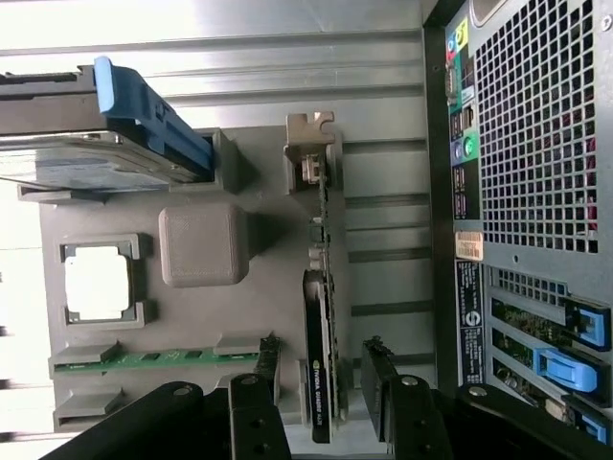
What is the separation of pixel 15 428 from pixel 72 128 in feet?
0.919

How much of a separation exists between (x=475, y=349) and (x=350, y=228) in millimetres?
123

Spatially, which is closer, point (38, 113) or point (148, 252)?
point (38, 113)

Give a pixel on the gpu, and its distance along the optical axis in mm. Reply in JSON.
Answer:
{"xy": [319, 306], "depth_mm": 197}

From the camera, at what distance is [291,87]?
10.80 inches

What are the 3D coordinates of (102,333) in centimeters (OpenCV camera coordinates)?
(-14.5, 7.1, 26.8)

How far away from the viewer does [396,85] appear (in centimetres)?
27.5

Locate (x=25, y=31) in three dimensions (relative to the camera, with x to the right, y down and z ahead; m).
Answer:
(-0.203, -0.147, 0.271)

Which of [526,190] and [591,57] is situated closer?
[591,57]

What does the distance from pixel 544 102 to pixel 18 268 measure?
0.346 metres

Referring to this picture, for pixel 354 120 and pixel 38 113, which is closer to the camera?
pixel 38 113

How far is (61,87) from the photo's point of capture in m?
0.118

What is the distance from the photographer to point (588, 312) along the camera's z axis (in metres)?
0.139

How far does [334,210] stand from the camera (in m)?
0.272

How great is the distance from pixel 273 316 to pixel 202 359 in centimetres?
5.6

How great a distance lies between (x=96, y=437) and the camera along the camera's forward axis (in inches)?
3.04

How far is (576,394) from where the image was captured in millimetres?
148

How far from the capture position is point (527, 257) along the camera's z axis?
0.588 ft
